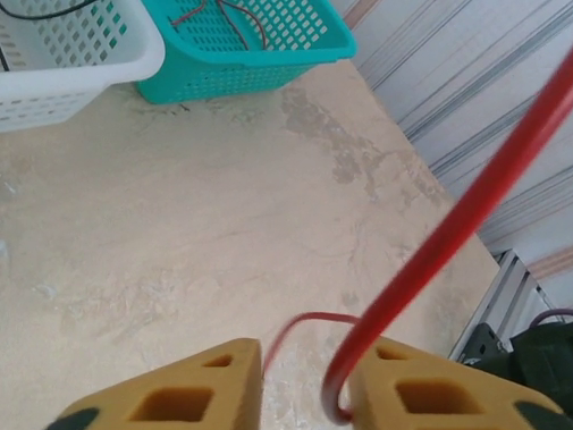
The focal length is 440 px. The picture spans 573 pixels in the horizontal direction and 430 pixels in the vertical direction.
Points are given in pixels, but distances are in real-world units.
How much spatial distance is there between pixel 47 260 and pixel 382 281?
13.11 inches

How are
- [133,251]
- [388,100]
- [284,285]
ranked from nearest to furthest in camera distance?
[133,251] → [284,285] → [388,100]

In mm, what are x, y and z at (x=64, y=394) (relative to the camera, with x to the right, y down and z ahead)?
(-134, 108, 273)

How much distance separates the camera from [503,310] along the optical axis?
617 millimetres

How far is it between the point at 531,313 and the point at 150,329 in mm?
580

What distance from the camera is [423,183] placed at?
0.654m

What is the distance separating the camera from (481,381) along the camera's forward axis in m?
0.070

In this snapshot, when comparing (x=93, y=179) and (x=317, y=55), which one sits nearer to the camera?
(x=93, y=179)

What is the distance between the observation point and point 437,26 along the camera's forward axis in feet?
2.206

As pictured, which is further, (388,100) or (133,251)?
(388,100)

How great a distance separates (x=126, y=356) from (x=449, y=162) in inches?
23.78

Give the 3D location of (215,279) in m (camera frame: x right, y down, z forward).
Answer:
(-0.059, 0.053, 0.371)

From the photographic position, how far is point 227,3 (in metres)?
0.524

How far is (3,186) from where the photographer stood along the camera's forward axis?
0.306 meters

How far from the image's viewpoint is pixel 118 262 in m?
0.329

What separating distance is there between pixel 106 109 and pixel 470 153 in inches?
22.10

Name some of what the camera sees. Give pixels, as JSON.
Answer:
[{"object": "cable", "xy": [483, 195]}]

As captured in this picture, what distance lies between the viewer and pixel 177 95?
409mm
